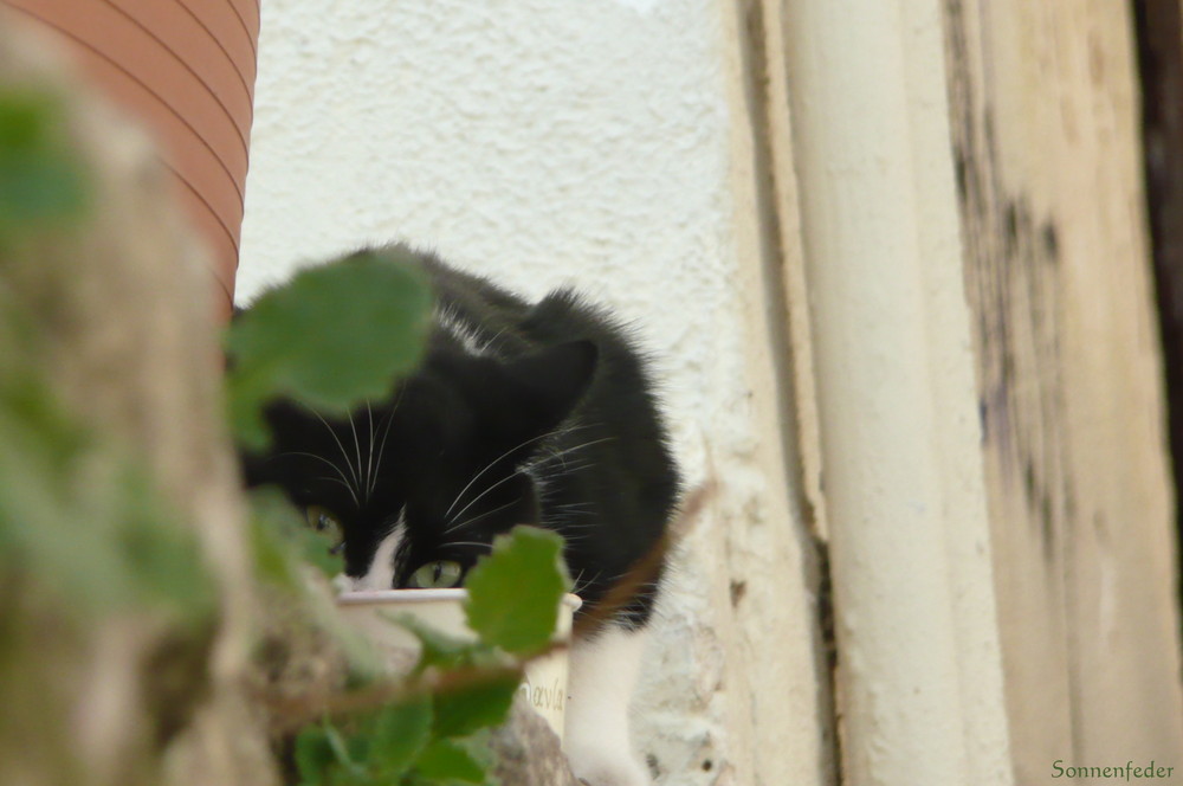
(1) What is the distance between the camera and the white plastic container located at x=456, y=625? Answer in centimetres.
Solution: ~78 cm.
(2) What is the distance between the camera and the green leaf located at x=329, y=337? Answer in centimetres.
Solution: ~49 cm.
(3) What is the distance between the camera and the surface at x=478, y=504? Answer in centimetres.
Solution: ~102 cm.
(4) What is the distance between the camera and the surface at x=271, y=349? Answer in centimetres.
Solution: ~48 cm.
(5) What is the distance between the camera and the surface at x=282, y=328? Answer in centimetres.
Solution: ~49 cm.
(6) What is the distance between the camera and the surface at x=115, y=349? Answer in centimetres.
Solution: ~44 cm.
